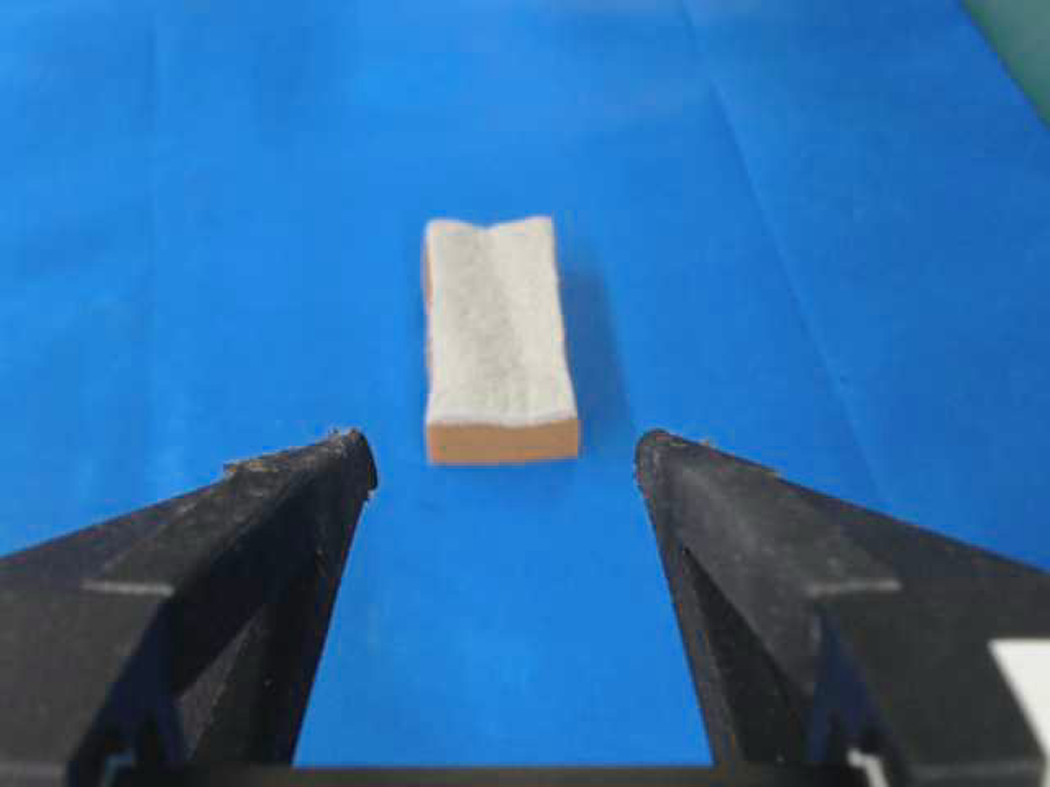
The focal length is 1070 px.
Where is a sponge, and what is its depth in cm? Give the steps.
Position in the image: (501, 405)
Edges: (428, 342), (562, 339)
Size in the image = √((562 - 428)² + (342 - 339)²) = 134 px
Physical size ≈ 5.2 cm
Distance = focal length · physical size / size in the image = 1070 · 5.2 / 134 = 41.5 cm
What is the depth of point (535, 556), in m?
0.382
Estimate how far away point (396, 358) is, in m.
0.436
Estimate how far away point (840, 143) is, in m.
0.524
